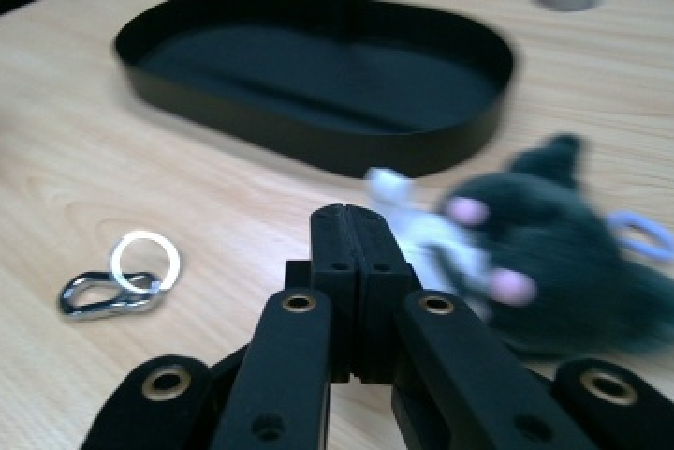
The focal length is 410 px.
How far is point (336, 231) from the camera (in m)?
0.096
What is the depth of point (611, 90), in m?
0.254
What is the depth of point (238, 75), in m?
0.309
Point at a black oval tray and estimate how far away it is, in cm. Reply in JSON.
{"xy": [358, 85], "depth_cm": 28.1}
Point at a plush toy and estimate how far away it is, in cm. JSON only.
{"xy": [568, 300], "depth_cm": 12.1}
